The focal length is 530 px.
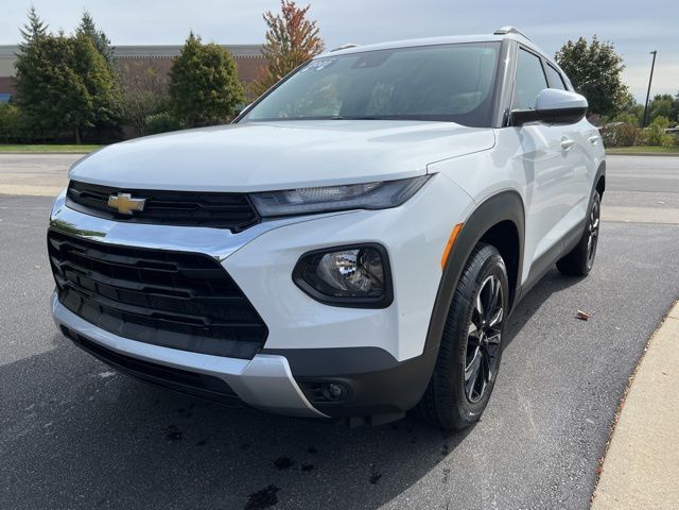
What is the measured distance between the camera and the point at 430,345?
190 centimetres

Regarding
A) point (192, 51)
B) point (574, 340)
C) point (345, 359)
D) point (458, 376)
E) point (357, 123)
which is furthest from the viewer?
point (192, 51)

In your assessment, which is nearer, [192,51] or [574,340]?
[574,340]

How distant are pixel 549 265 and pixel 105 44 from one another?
51.0 metres

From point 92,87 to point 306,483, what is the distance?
4128 centimetres

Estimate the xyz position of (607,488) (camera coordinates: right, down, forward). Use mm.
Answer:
(1030, 896, 2039)

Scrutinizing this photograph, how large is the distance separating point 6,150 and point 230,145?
3098cm

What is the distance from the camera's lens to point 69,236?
2180 millimetres

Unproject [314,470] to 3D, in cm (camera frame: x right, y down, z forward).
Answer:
(-10, 90, 221)

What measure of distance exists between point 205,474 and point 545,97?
2.39 metres

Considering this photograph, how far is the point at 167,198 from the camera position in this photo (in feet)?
6.15

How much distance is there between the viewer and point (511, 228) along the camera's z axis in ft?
8.41

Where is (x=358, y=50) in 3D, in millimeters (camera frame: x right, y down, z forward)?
(125, -1379, 3580)

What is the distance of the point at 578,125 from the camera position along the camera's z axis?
3893mm

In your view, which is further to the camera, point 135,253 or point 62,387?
point 62,387

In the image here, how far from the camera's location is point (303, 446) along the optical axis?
2.37 meters

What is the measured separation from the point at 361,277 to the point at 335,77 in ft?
6.69

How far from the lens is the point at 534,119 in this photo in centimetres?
264

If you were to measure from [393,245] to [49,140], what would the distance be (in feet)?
140

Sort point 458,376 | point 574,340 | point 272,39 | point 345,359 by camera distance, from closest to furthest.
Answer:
point 345,359 < point 458,376 < point 574,340 < point 272,39

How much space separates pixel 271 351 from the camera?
1744mm

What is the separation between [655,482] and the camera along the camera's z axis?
2.06 m

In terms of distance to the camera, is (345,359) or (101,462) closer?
(345,359)
